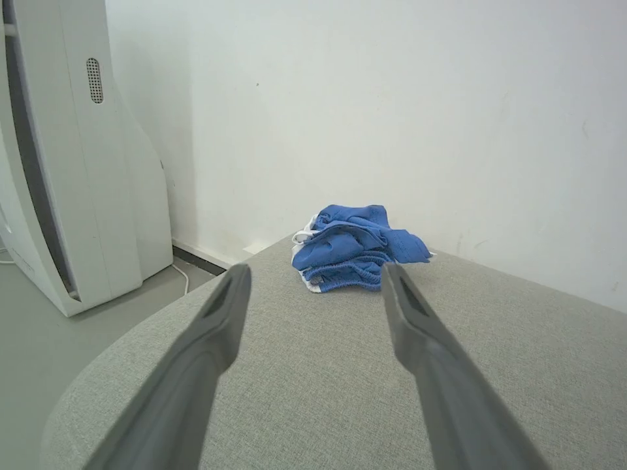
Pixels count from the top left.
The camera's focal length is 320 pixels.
**Question:** Give an estimate of the distance between point (386, 170) and point (63, 374). Measure in centimeters.
**Answer:** 85.6 centimeters

**Question:** What is the distance between the camera and point (386, 170), in centimeters?
**Answer:** 68.2 centimeters

**Question:** Which one's nearer, point (155, 174) or point (393, 230)?
**Answer:** point (393, 230)

**Question:** Let me know the depth of point (460, 305). Measure in centimeters.
**Answer:** 37.3 centimeters

**Question:** I want to know how far point (332, 371) is from the camera. Measure in centimeters.
**Answer:** 28.0 centimeters

**Question:** How far away does point (63, 374) sit from the point where this was shot, in centimeters?
**Answer:** 71.6 centimeters

**Question:** 15 centimeters: is point (360, 393) farther than that from the camera? Reply YES or NO.
**Answer:** YES

**Question:** What distance separates point (460, 305) from point (393, 230), in centimeters?
**Answer:** 12.1 centimeters

